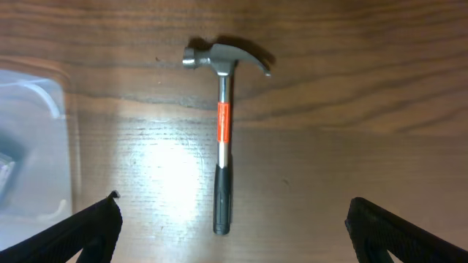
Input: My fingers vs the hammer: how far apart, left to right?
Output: left by 0.9 centimetres
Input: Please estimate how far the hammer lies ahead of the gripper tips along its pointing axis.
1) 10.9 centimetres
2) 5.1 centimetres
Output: 1)
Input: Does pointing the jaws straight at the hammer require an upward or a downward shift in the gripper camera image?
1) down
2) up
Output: 2)
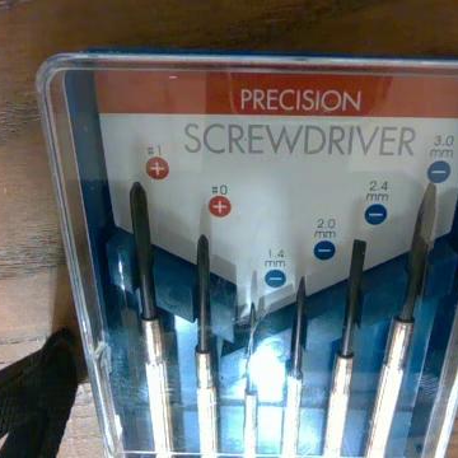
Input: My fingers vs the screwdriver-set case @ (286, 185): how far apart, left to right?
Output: right by 0.4 centimetres
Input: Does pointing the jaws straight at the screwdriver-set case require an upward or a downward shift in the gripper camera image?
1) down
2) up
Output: 2)
